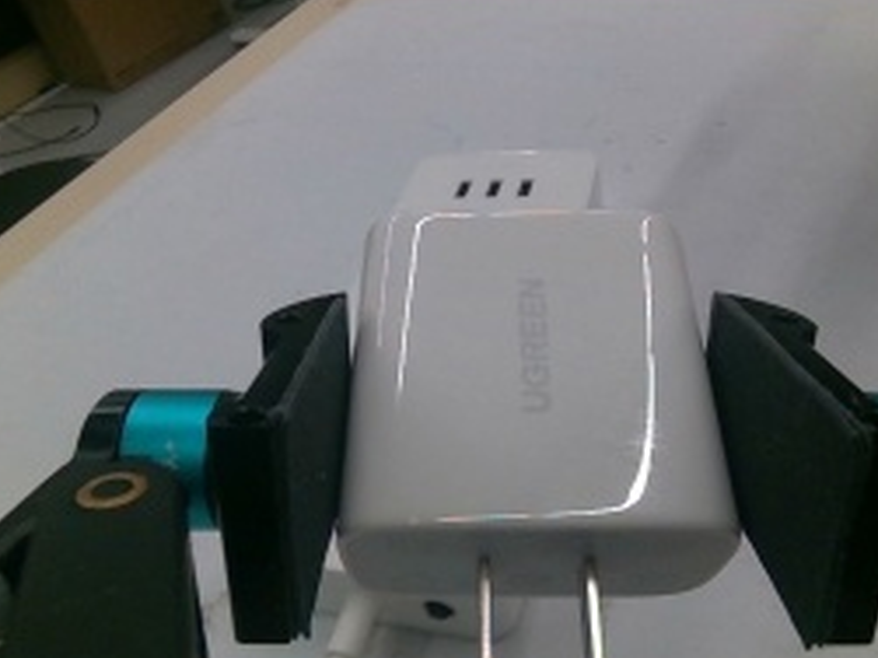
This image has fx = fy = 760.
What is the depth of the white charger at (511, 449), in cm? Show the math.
Real size ≈ 4.4 cm
Edge pixels: (346, 444), (720, 456)
Apparent size = √((720 − 346)² + (456 − 444)²) = 374 px
Depth = focal length × real size / apparent size = 760 × 4.4 / 374 = 8.9 cm
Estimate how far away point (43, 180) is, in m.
1.045
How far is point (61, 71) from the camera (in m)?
2.617
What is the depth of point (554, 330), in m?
0.095
